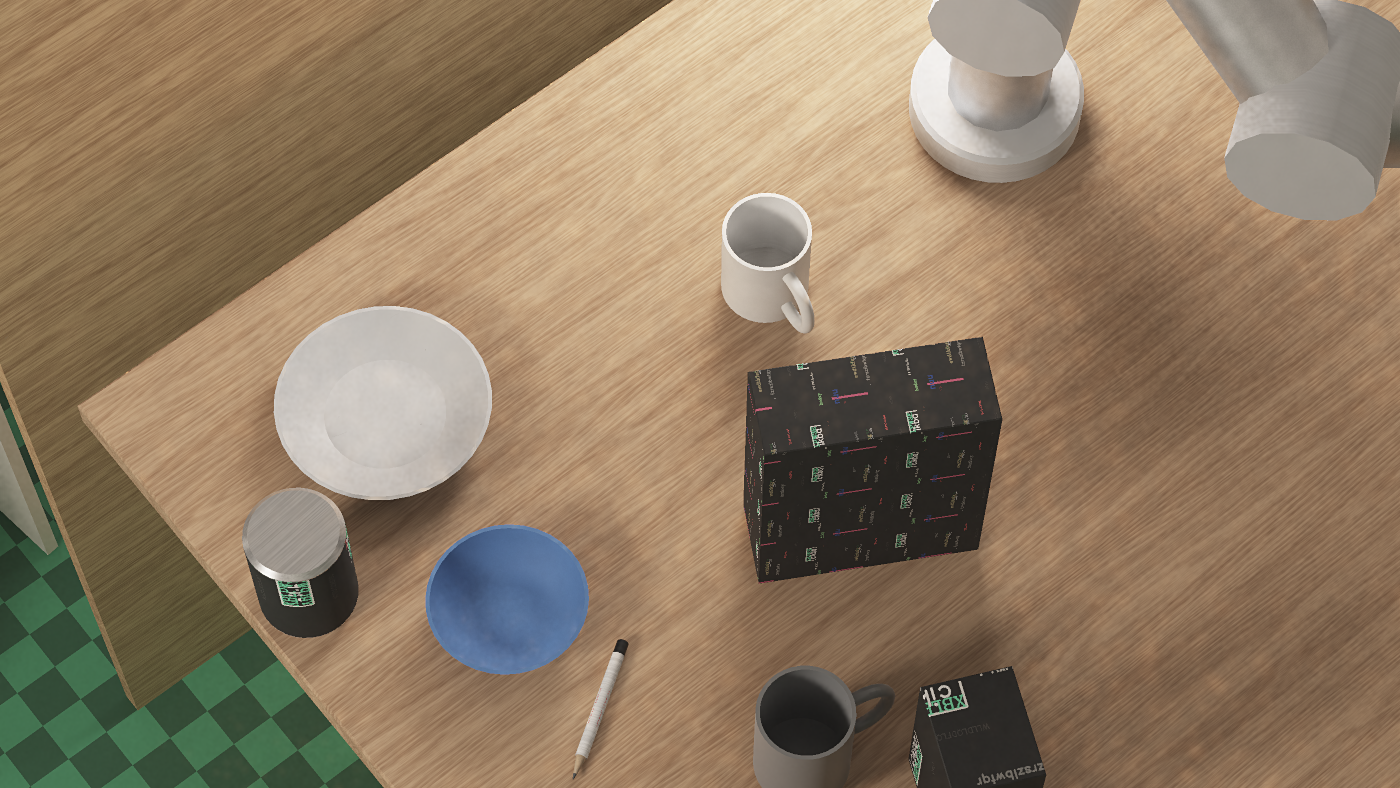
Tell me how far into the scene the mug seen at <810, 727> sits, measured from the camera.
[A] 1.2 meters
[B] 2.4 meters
B

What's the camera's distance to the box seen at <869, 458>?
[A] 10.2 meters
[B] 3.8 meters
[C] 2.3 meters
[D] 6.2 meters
C

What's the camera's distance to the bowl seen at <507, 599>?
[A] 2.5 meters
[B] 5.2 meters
A

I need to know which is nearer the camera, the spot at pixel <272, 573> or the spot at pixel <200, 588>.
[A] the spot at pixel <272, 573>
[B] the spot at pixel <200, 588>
A

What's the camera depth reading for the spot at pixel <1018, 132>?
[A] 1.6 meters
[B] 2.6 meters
B

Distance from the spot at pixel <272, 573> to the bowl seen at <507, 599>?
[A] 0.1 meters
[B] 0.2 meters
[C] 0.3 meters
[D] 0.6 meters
B

